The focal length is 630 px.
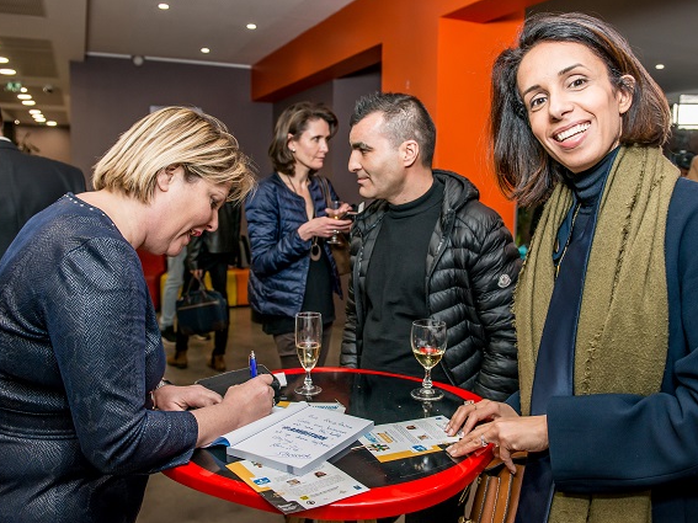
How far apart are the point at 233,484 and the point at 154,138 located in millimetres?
688

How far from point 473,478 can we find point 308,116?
2.26 metres

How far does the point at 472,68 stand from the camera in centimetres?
469

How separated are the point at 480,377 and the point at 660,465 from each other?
3.24ft

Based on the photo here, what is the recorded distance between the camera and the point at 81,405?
1.10 metres

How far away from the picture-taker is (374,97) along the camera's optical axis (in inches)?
89.7

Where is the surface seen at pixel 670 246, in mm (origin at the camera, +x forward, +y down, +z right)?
(1030, -25, 533)

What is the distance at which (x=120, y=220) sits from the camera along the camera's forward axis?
4.15 feet

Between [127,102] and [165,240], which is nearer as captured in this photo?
[165,240]

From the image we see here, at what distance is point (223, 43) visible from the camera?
26.7ft

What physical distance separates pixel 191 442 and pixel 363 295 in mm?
1053

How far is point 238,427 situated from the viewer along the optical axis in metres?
1.38

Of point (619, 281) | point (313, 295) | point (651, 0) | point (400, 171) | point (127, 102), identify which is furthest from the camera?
point (127, 102)

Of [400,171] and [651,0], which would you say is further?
[651,0]

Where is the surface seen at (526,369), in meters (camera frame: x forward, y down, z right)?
(1.30, 0.22, 0.37)

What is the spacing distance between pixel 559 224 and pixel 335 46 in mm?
5532

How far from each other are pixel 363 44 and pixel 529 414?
16.6 feet

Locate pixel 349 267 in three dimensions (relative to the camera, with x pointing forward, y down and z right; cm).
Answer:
(306, 3, 0)

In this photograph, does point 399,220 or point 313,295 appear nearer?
point 399,220

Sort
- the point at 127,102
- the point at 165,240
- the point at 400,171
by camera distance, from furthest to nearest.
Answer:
the point at 127,102
the point at 400,171
the point at 165,240

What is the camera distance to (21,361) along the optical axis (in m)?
1.16

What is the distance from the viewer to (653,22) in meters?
6.92

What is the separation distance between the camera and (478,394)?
1.98 metres
